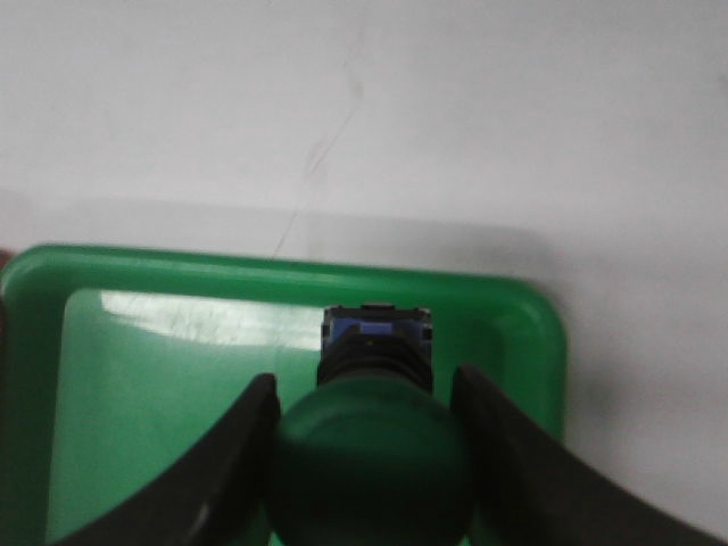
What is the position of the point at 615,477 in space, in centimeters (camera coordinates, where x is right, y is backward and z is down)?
(11.8, -26.1, 10.0)

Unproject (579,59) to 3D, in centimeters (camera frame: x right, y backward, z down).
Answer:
(10.5, -27.0, -9.6)

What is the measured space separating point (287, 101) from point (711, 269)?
0.216 m

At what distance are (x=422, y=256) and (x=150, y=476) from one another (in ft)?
0.543

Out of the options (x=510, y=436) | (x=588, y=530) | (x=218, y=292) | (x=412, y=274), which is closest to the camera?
(x=588, y=530)

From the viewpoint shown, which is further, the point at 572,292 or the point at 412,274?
the point at 572,292

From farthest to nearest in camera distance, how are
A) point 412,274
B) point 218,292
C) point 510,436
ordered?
point 218,292, point 412,274, point 510,436

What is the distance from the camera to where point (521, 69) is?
10.65 inches

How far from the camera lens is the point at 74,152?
277 millimetres

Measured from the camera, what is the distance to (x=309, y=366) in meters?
0.267

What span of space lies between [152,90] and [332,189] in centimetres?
10.2

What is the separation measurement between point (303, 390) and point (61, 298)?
123 millimetres

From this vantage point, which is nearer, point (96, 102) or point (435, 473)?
point (435, 473)

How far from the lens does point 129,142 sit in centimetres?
27.6

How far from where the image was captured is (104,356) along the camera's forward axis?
270mm

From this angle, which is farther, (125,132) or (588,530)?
(125,132)

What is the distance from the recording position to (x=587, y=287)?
0.264 metres

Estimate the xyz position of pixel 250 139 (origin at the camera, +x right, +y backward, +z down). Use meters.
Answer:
(-0.053, -0.273, -0.059)

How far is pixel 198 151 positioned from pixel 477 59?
0.466 feet

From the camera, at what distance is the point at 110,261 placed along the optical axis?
246 mm

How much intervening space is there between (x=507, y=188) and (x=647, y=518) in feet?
0.707

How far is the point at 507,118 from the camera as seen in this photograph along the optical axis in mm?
269

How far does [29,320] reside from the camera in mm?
259
